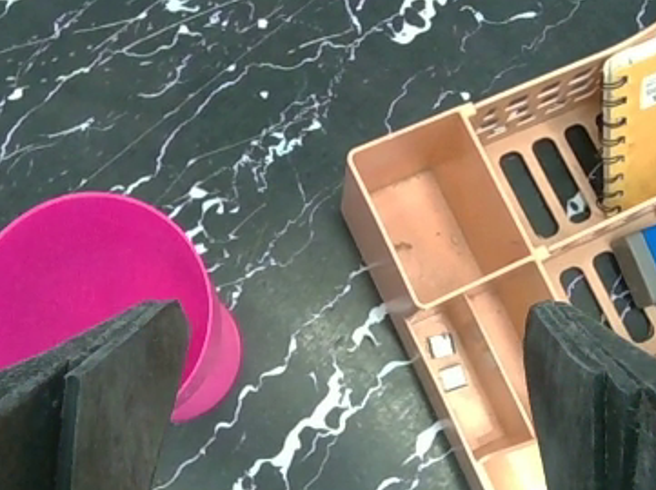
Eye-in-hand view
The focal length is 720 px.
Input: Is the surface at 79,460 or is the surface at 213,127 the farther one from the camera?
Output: the surface at 213,127
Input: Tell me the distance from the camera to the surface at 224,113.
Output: 0.439 m
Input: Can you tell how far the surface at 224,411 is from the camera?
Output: 0.401 m
